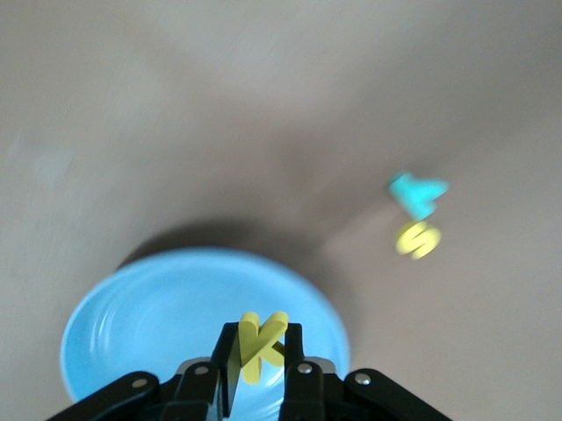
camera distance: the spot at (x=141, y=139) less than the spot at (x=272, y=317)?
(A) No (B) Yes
A
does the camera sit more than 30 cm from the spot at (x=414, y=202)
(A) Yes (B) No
B
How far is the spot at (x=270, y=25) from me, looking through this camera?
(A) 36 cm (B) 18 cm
B
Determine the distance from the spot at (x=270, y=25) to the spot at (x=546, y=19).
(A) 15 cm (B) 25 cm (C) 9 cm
A
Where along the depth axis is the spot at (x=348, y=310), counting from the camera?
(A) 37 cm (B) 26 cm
B
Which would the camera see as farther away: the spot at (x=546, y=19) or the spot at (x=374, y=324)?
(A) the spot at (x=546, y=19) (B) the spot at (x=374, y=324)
B
